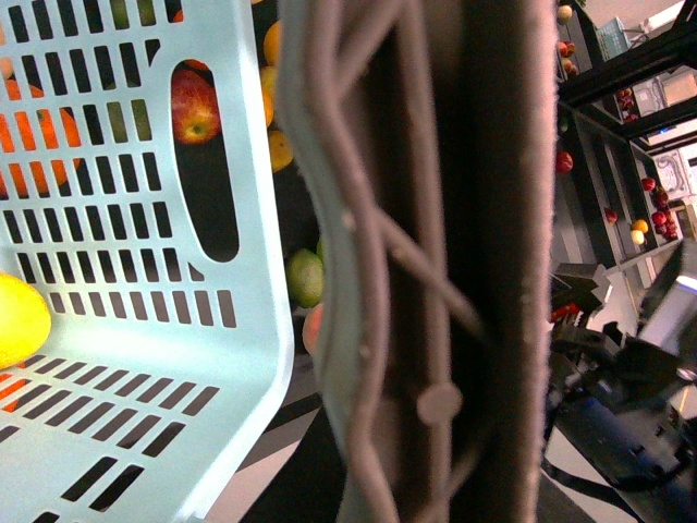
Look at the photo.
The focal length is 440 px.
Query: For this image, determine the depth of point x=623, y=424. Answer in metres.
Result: Estimated at 0.215 metres.
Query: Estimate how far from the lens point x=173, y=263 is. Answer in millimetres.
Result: It's roughly 257 millimetres from the lens.
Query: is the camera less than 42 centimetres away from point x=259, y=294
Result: yes
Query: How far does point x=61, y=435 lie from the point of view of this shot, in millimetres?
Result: Roughly 210 millimetres from the viewpoint.
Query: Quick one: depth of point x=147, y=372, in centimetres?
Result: Point x=147, y=372 sits about 24.7 centimetres away.
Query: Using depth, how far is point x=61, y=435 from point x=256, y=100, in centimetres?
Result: Roughly 18.6 centimetres.
